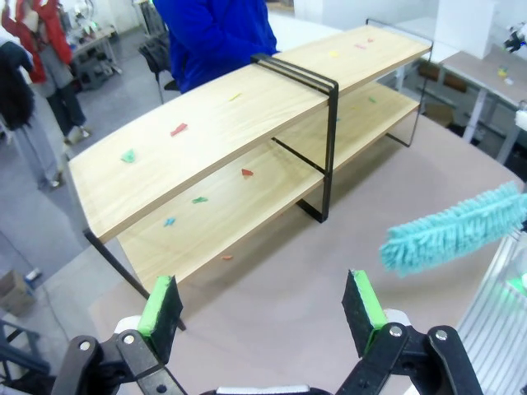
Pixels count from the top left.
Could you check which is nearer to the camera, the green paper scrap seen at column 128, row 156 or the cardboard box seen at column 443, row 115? It looks like the green paper scrap is nearer.
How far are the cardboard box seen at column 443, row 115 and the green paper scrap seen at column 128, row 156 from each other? About 250.2 centimeters, straight-line.
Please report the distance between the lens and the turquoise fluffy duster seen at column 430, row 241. Estimated at 43.2 centimeters.
